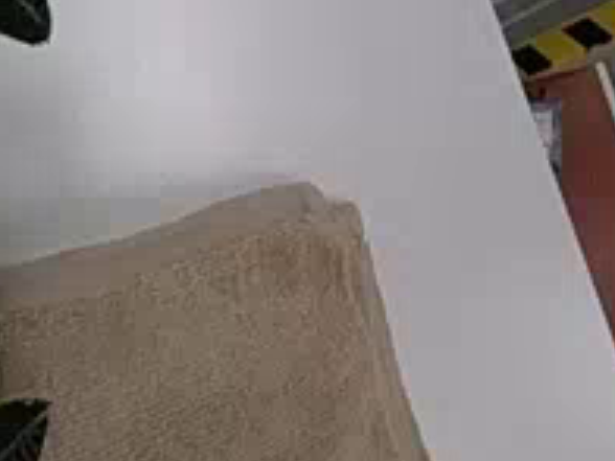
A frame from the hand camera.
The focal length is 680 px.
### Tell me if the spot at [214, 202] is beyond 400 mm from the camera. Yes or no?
No

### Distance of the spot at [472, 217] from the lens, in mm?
371

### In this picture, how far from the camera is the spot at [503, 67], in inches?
17.1

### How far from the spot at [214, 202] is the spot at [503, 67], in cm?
25.7

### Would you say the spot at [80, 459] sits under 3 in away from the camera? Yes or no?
No

